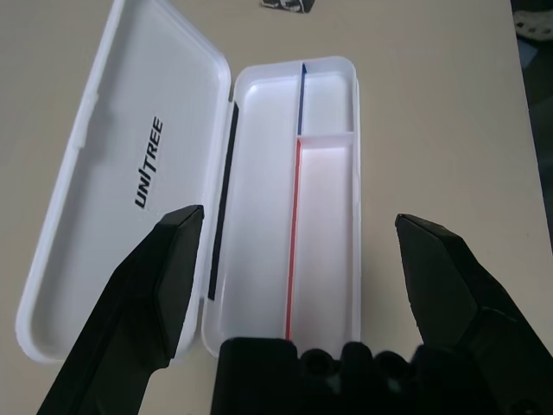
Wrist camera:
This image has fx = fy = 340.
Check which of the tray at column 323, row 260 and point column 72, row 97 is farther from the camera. Point column 72, row 97 sits farther back.
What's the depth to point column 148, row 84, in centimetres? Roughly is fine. Roughly 19 centimetres from the viewpoint.
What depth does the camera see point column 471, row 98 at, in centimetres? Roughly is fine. It's 21 centimetres away.
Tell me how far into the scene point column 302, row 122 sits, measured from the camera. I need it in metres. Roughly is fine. The depth is 0.23 metres.
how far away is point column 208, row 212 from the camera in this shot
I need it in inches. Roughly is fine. Point column 208, row 212 sits about 8 inches away.
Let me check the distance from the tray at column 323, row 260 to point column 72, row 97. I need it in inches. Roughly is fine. My estimate is 11 inches.
